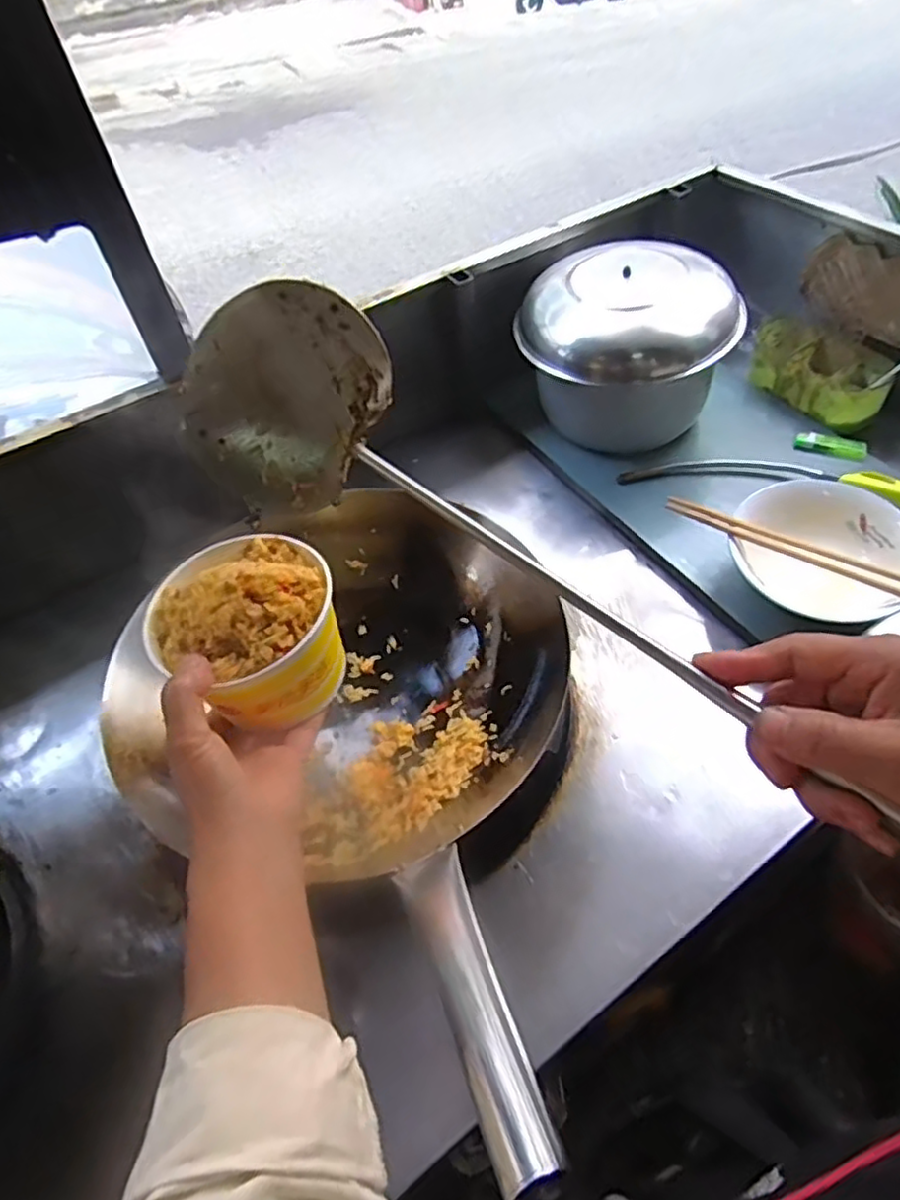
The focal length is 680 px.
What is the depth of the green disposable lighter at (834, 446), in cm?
80.4
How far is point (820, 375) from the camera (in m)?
0.815
